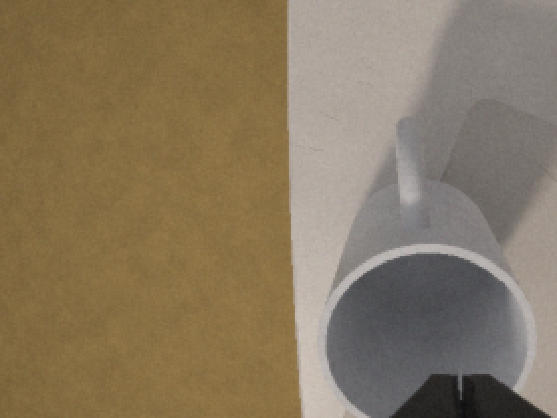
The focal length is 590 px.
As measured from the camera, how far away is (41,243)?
1.423m

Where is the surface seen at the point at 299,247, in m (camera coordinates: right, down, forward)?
(0.011, 0.020, 0.311)

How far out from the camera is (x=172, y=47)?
1.233 metres

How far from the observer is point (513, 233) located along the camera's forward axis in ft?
0.936

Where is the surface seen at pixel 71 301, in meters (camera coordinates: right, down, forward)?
(-0.537, 0.235, 1.444)

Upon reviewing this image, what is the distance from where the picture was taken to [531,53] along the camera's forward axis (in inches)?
10.33

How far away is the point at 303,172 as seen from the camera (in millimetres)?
301

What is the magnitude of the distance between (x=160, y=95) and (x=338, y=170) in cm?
103.5

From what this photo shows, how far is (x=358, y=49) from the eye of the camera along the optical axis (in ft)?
0.921

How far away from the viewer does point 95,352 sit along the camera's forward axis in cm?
146.6

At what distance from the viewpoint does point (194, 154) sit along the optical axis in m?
1.278
